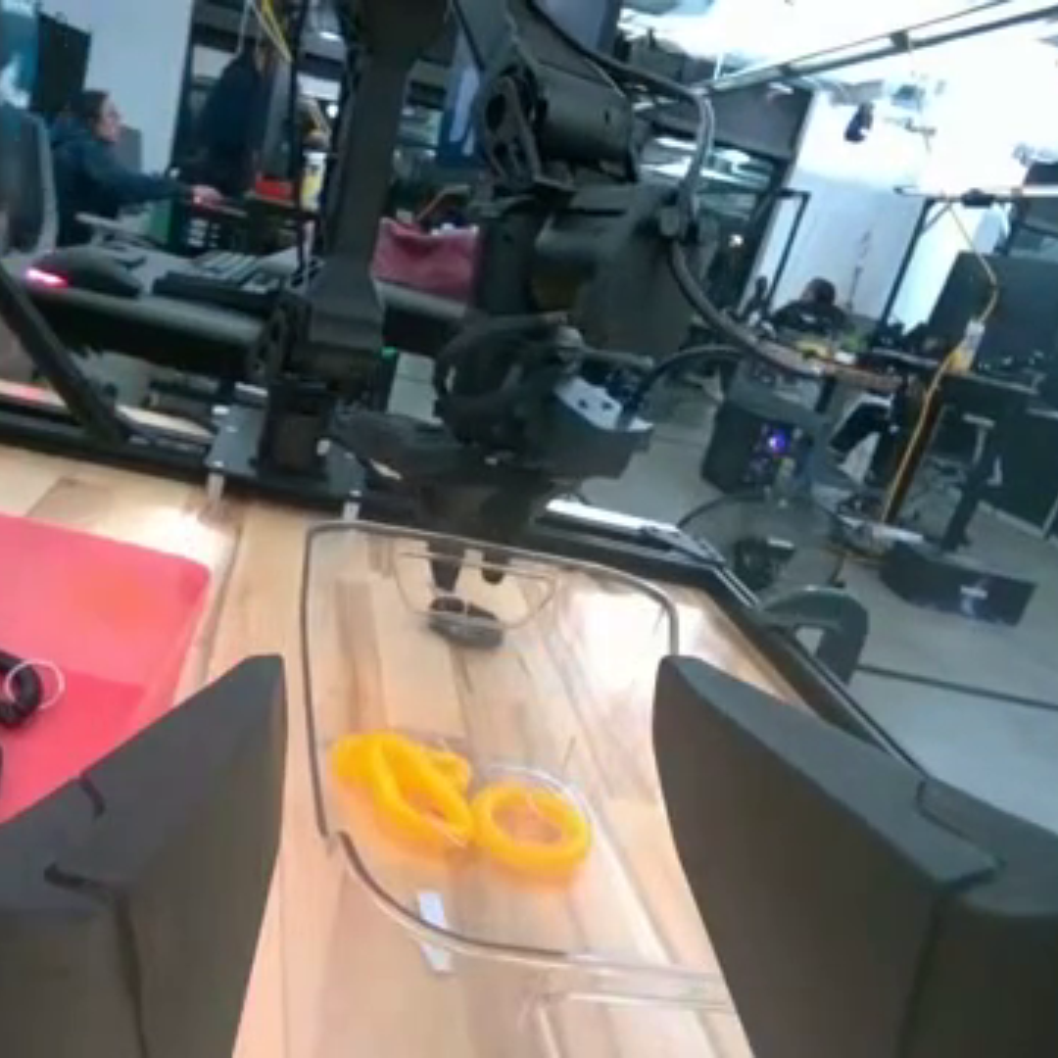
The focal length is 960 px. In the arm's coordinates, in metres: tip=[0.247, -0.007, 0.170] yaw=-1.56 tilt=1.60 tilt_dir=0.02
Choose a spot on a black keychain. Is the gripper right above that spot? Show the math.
Black keychain: at (7, 709)
Going straight down, the gripper lands: below the picture
Offset right in the picture ~ -0.133 m
Offset up in the picture ~ 0.254 m
Picture right, in the arm's axes = (cos(yaw), sin(yaw)) = (cos(-1.56), sin(-1.56)) = (0.011, -1.000)
Picture up, in the arm's axes = (-sin(yaw), cos(yaw)) = (1.000, 0.011)
Move = offset right * picture right + offset up * picture up = -0.133 * (0.011, -1.000) + 0.254 * (1.000, 0.011) = (0.253, 0.136) m
Target = tip + move = (0.247, -0.007) + (0.253, 0.136) = (0.500, 0.129) m
Length of the move = sqrt(0.253**2 + 0.136**2) = 0.287 m
Lined up (within 0.02 m)? 0.287 >= 0.02, so no
